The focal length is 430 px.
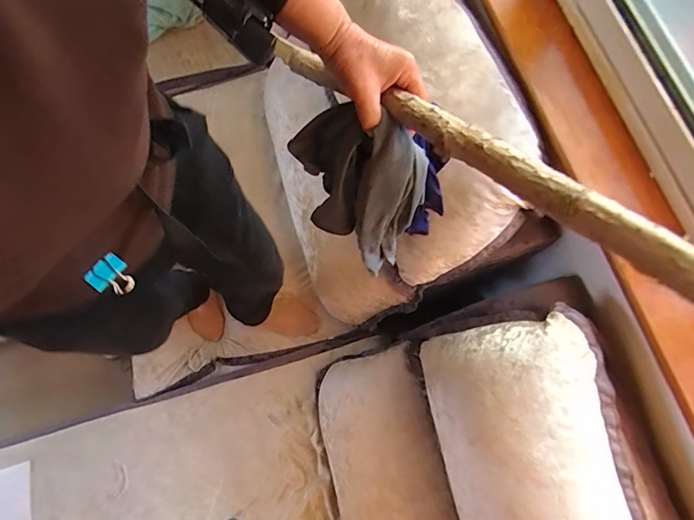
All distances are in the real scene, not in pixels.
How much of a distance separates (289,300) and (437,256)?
514 mm

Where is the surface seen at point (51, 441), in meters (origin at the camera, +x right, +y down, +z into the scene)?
(-0.718, 0.441, 1.035)

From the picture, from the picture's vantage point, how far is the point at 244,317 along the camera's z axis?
1.001 meters

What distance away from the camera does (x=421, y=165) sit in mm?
446

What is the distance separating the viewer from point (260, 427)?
1.037 metres

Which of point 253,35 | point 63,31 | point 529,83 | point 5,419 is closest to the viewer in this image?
point 63,31

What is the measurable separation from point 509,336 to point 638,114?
41.9cm

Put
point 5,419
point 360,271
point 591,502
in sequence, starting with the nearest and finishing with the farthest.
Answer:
1. point 591,502
2. point 360,271
3. point 5,419

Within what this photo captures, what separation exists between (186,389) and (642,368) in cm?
97.3

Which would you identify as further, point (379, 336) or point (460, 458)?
point (379, 336)

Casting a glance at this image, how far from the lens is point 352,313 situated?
3.242 feet

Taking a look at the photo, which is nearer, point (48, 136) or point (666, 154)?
point (48, 136)

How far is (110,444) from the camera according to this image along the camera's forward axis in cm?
102.2

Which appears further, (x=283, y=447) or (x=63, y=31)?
(x=283, y=447)

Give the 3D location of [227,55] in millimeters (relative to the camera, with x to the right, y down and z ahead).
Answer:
(-384, -661, 1373)

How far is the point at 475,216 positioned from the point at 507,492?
41.7cm

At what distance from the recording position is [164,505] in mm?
987

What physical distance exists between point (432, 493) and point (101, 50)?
2.856 feet

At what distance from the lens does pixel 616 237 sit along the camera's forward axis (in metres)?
0.265

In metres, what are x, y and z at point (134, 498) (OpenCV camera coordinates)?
(-0.492, 0.554, 0.988)

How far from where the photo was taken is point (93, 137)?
0.242 meters

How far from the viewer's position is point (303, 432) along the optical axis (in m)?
1.022

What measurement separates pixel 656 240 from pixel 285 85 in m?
1.028
